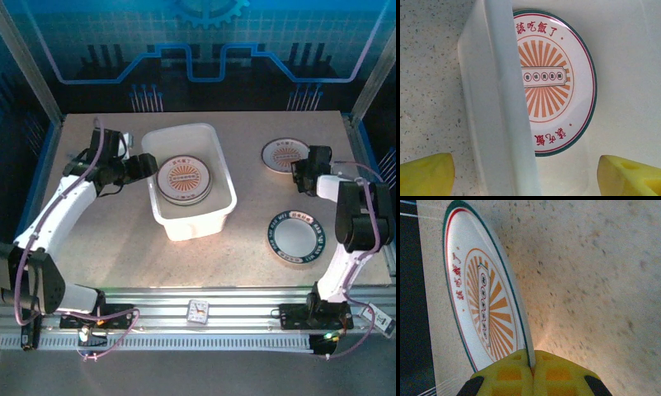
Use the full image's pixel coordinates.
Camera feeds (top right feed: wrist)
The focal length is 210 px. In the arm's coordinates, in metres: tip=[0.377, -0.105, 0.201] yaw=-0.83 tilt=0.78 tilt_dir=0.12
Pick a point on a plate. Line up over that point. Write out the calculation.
Plate: pixel (552, 80)
Where the gripper would land: (514, 162)
Error right in the image ≈ 0.122 m
Error up in the image ≈ 0.071 m
Image right, in the arm's axes = (cos(yaw), sin(yaw)) = (cos(-0.83), sin(-0.83)) = (0.675, -0.738)
Image up, in the arm's axes = (-sin(yaw), cos(yaw)) = (0.738, 0.675)
Move = error right × image right + error up × image up = 0.122 × (0.675, -0.738) + 0.071 × (0.738, 0.675) = (0.135, -0.042) m
Goal = tip + move = (0.377, -0.105) + (0.135, -0.042) = (0.512, -0.147) m
Distance to move = √(0.135² + (-0.042)²) = 0.141 m
Lined up before moving (within 0.02 m)? 0.141 ≥ 0.02, so no
